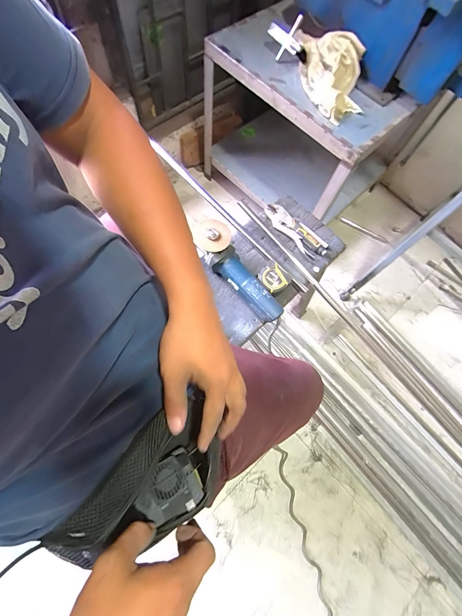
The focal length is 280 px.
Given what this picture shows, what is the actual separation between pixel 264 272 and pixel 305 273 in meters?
0.124

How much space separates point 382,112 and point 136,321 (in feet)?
2.881

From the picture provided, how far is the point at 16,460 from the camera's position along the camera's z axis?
7.23 inches

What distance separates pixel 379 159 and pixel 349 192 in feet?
0.749

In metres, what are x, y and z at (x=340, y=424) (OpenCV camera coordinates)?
(0.390, 0.415, 0.995)

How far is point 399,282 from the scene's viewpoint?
1.169m

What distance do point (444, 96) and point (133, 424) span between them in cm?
102.7

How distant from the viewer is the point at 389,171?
4.047 feet

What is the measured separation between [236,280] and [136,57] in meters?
0.937

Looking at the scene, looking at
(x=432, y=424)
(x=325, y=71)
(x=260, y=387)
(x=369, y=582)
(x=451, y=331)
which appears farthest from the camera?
(x=451, y=331)

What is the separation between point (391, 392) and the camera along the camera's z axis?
1.045 m

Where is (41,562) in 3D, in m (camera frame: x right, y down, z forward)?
(-0.592, 0.794, 0.872)

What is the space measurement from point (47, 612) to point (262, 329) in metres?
1.049

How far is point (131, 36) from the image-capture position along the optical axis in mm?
931

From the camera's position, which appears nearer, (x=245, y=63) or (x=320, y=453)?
(x=245, y=63)

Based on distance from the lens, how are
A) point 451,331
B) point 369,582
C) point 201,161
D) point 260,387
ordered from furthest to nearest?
point 201,161 → point 451,331 → point 369,582 → point 260,387

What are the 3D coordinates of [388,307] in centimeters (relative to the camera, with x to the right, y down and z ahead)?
(65.0, -0.4, 115.0)

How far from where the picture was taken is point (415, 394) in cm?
103.8

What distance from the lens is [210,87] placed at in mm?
972

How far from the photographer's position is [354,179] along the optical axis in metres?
1.160

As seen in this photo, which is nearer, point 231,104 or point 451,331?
point 451,331

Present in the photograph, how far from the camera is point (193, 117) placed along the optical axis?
1264mm

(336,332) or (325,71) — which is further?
(336,332)
